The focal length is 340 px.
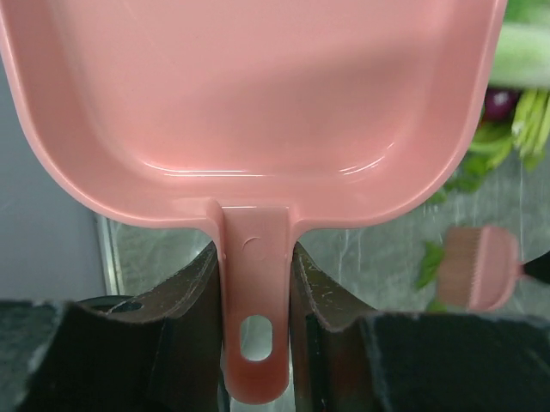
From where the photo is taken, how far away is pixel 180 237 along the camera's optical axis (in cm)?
53.4

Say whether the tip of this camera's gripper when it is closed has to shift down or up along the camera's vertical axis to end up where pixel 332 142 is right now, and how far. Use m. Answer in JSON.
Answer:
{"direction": "up", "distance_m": 0.042}

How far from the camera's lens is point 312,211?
0.380 ft

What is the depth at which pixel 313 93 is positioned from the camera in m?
0.114

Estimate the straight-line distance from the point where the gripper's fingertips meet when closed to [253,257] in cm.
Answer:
2.9

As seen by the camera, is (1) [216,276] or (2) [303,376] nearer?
(2) [303,376]

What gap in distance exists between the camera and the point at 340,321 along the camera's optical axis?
2.65 inches

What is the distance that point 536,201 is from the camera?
54.7 cm

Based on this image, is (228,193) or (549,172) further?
(549,172)

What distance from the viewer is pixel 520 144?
1.519 ft

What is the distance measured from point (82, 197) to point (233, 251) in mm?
52

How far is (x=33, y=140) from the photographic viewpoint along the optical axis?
0.099 m

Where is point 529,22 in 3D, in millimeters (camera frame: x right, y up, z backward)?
(370, 268, -482)

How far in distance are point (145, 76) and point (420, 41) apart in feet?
0.296

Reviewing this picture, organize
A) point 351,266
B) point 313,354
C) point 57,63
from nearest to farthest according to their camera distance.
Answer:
point 313,354 < point 57,63 < point 351,266

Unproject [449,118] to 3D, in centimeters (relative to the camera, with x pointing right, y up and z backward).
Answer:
(5.7, 2.9, -10.7)

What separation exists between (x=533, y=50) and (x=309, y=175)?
18.32 inches

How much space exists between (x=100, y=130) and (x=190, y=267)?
2.45 inches

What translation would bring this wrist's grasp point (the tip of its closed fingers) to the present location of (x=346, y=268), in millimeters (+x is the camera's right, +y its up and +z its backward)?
(120, -76, -375)

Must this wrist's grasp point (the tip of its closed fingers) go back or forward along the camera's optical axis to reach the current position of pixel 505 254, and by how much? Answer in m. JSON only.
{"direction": "forward", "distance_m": 0.265}

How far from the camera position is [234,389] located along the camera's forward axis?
0.130 metres

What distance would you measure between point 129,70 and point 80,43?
0.017 meters

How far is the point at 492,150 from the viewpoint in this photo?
0.480 m

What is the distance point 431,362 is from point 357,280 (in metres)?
0.513

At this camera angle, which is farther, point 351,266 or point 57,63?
point 351,266

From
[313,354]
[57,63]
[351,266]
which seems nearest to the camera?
[313,354]

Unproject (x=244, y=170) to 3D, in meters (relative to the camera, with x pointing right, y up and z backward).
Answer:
(-0.012, 0.015, -0.133)
